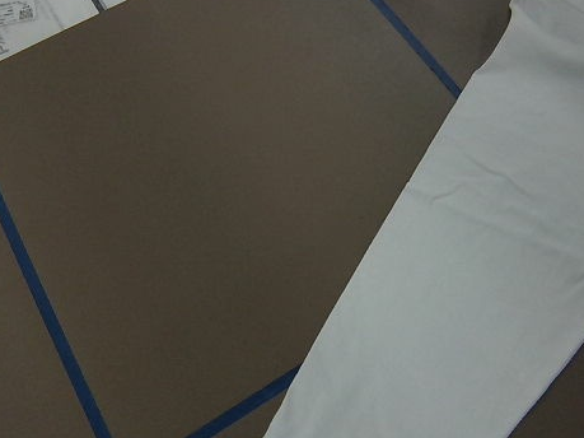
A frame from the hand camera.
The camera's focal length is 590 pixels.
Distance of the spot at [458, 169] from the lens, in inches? 20.0 inches
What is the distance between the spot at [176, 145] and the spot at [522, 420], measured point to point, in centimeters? 35.5 centimeters
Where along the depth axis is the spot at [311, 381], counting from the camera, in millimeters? 449 millimeters
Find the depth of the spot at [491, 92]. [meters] 0.536 meters
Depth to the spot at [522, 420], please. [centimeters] 43.4 centimeters
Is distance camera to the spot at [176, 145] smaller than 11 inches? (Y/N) N
